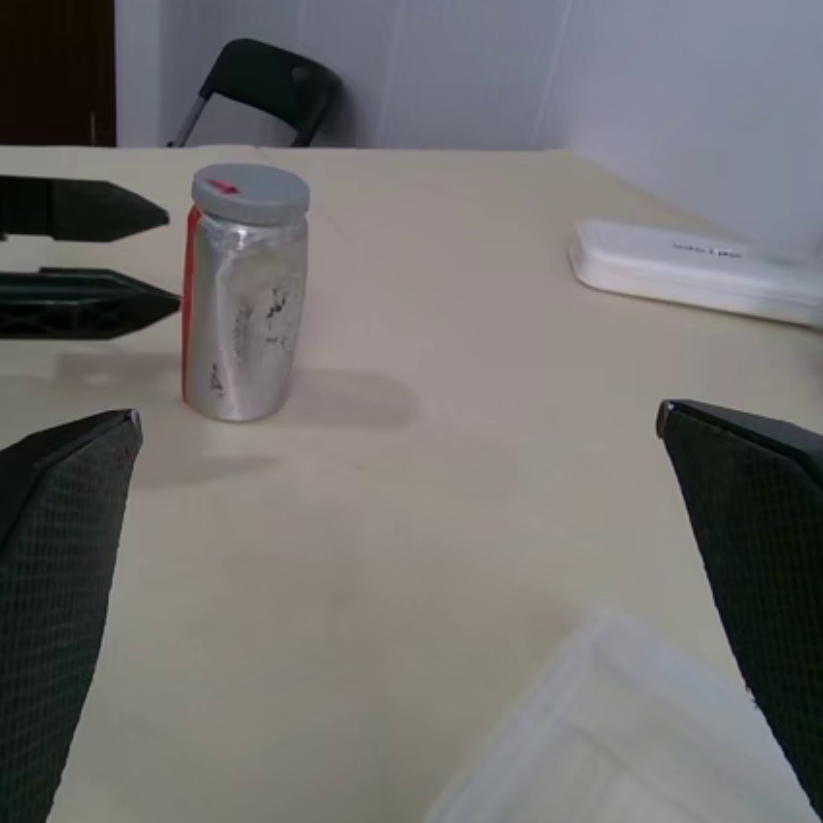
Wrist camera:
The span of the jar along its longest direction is 11.2 cm.
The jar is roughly 4.9 cm across.
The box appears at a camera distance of 23.3 cm.
